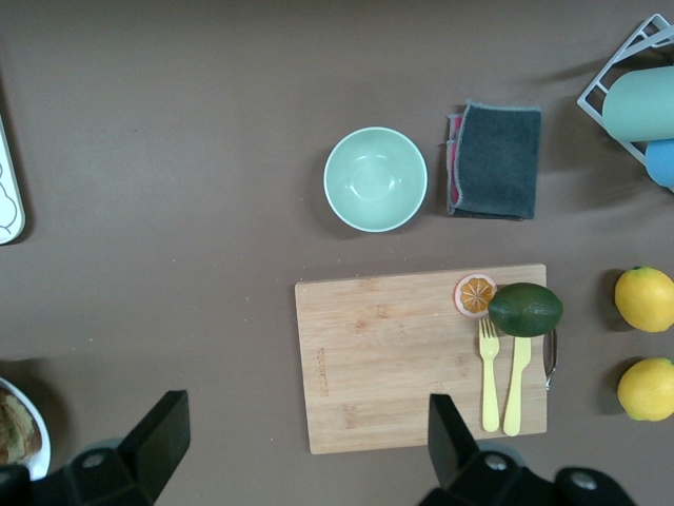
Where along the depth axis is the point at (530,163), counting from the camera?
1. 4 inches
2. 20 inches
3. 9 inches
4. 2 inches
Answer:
2
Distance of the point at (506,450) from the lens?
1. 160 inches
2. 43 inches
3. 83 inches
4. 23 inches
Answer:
4
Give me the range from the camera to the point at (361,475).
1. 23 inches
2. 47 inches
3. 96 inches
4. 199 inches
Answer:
1
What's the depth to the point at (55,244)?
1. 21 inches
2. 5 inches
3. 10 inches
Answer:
1
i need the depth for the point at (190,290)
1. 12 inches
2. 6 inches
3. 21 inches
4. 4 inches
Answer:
3
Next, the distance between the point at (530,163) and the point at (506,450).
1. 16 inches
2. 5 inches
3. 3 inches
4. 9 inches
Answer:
1
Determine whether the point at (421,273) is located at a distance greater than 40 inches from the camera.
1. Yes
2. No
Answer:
2
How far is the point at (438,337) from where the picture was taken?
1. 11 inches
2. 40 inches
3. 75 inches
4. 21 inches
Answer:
4
